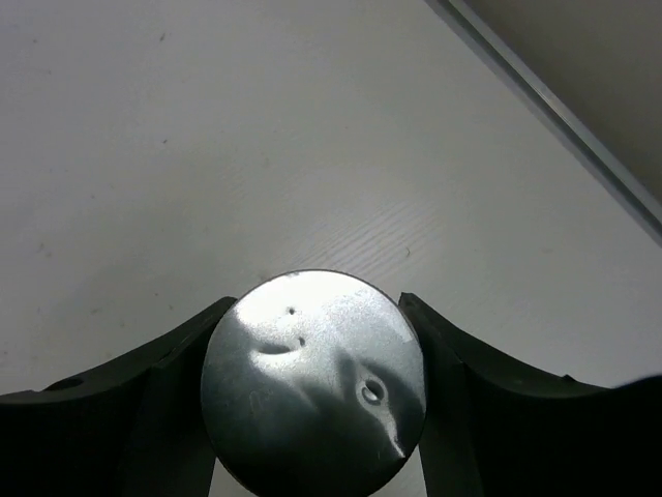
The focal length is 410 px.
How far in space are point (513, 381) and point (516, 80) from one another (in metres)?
0.30

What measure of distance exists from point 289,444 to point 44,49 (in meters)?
0.36

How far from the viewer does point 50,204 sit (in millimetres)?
272

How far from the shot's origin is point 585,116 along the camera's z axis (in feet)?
1.03

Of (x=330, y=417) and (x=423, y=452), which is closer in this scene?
(x=330, y=417)

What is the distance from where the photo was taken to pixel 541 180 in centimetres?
28.4

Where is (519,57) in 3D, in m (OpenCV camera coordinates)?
(0.151, -0.157, 0.325)

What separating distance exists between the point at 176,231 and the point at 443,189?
0.598ft

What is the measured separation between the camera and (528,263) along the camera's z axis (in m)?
0.27

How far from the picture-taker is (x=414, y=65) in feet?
1.01

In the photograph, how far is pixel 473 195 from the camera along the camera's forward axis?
11.02 inches

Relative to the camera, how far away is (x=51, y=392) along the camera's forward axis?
0.218 feet

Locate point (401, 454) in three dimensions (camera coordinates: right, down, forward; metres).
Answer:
(0.015, 0.044, 0.089)

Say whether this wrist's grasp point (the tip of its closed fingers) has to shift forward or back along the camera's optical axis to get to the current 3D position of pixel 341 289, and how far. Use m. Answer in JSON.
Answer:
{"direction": "back", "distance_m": 0.046}

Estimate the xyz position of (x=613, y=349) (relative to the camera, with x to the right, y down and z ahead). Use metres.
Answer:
(0.177, 0.061, 0.254)

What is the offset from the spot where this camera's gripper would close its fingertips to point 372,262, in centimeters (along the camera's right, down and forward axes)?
(3.1, -1.3, 11.6)

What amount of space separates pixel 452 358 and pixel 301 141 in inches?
9.07

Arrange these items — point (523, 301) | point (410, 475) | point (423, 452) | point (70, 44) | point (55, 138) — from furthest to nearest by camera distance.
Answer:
point (70, 44)
point (55, 138)
point (523, 301)
point (410, 475)
point (423, 452)

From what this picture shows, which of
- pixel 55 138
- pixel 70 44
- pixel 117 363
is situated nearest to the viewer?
pixel 117 363

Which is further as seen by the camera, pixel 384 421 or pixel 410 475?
pixel 410 475

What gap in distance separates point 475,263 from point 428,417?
18.0 cm

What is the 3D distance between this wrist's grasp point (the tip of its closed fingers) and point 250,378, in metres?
0.06

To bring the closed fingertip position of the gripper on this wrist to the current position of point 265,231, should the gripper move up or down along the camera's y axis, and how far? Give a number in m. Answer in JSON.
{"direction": "up", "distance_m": 0.033}

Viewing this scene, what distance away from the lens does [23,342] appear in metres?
0.25

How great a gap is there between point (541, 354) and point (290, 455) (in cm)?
21.6

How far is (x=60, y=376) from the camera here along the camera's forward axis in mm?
243

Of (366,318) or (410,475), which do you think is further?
(410,475)
